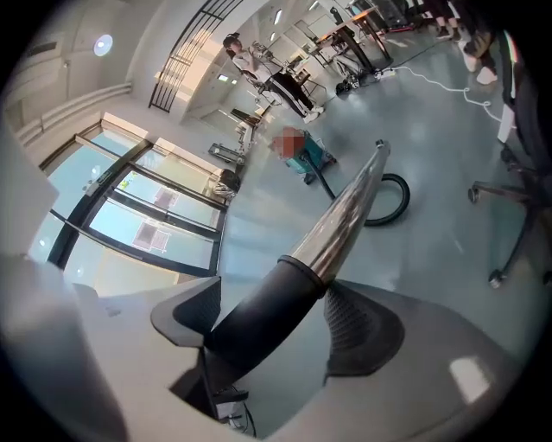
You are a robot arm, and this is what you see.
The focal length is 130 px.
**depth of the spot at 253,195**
About 210.3 cm

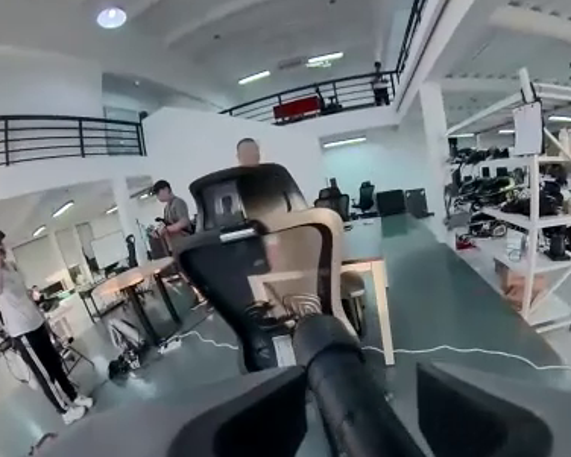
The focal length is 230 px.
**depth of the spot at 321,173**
About 410.2 cm

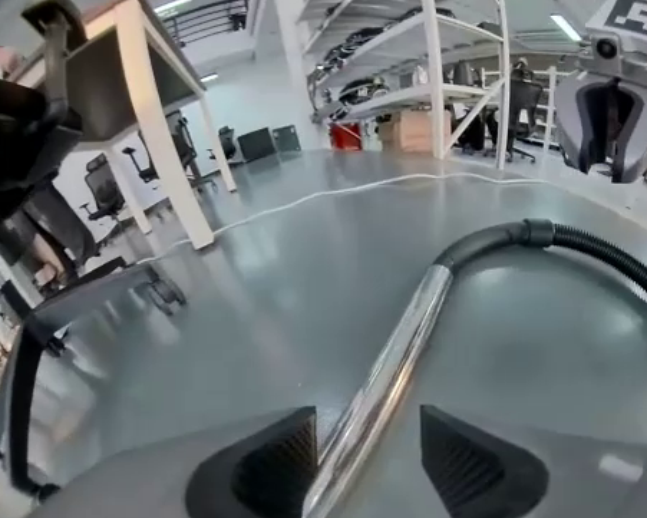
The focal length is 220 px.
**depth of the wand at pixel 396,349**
About 18.4 cm

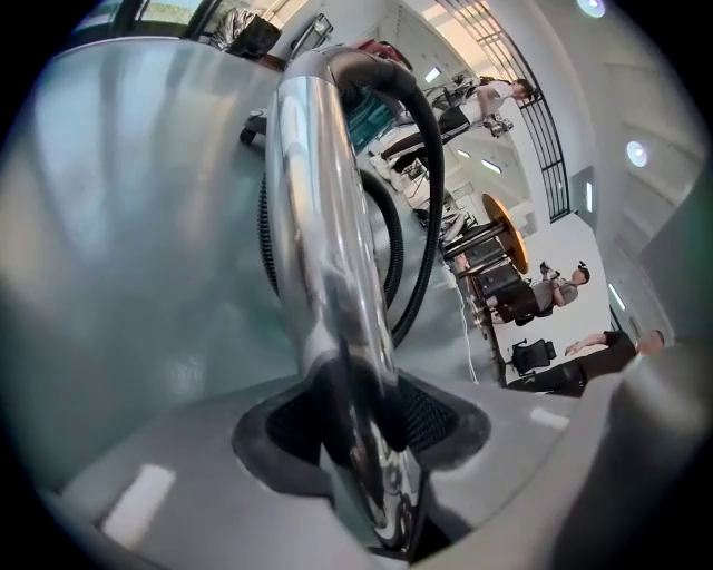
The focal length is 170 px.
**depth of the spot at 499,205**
About 116.8 cm

